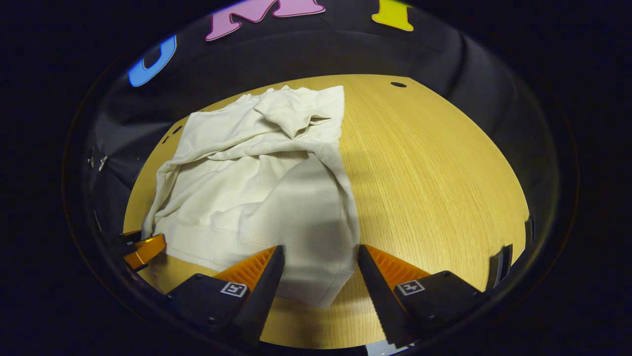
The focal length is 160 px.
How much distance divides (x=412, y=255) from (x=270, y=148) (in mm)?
217

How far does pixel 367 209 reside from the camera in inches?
6.16

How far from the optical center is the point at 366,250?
0.389 feet

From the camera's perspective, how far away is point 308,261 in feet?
0.424

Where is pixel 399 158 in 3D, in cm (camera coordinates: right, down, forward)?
(11.0, -3.5, 19.0)

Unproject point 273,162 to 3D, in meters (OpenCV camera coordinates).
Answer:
(-0.056, -0.028, 0.197)

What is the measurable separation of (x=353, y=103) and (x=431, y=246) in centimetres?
32.8

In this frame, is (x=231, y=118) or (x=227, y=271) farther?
(x=231, y=118)

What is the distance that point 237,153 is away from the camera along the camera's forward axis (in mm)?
205

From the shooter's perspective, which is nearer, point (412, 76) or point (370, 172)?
point (370, 172)

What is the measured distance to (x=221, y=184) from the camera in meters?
0.178

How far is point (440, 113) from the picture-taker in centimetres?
25.8

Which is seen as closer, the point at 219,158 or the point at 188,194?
the point at 188,194

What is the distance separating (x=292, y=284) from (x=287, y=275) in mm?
11

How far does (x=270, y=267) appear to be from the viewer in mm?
100

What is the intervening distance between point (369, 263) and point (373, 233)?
0.146 feet

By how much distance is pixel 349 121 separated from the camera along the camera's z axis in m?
0.251
